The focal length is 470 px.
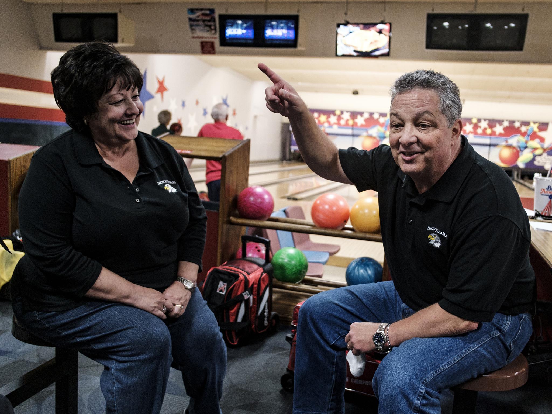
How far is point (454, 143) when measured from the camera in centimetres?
122

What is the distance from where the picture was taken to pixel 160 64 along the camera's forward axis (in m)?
7.95

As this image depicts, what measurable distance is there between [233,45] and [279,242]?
103 inches

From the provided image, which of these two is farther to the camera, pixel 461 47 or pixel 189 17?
pixel 189 17

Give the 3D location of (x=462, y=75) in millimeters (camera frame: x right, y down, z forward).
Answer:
(3464, -2446, 8727)

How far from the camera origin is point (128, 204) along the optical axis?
4.07ft

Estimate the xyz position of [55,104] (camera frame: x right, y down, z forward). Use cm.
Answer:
(-266, -123, 565)

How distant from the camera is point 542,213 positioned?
2084 millimetres

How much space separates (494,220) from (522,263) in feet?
0.48

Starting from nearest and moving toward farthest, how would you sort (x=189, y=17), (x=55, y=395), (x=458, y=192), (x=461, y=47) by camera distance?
(x=458, y=192) < (x=55, y=395) < (x=461, y=47) < (x=189, y=17)

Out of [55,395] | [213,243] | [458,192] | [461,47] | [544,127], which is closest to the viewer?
[458,192]

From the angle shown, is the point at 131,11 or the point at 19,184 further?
the point at 131,11

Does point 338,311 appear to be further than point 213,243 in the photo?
No

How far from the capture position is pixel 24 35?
212 inches

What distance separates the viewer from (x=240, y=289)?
2.18 meters

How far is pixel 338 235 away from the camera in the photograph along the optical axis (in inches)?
98.3

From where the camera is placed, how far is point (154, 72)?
25.5 feet

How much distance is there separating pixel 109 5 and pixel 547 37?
468cm

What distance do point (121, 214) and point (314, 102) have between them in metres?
15.2

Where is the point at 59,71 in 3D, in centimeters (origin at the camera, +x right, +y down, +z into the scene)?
(-56, -35, 122)

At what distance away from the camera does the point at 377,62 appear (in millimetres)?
7785

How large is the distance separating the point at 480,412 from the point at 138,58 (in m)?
6.88

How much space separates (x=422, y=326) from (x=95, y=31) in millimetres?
5015
